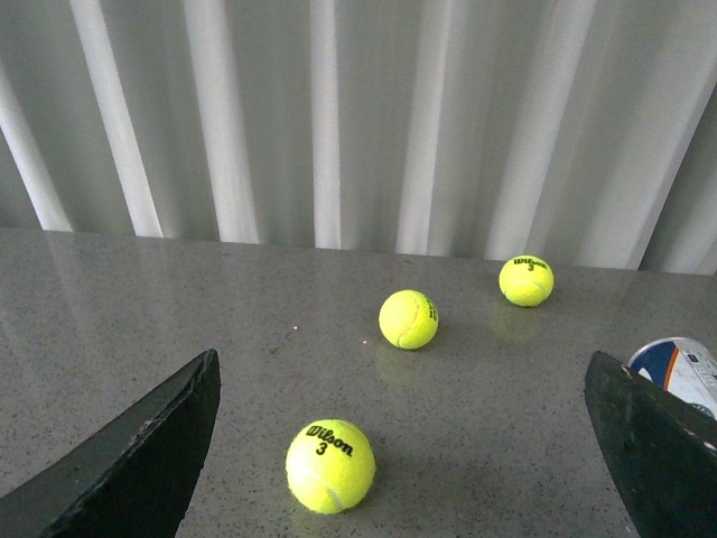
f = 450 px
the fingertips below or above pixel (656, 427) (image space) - Above
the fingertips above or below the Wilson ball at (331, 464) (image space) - Above
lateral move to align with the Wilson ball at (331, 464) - Left: 0.028 m
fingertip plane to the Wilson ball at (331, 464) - 0.132 m
